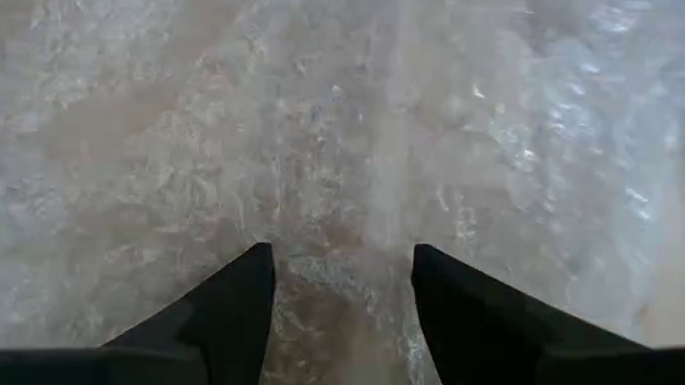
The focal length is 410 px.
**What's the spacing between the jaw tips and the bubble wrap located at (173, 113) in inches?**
about 2.3 inches

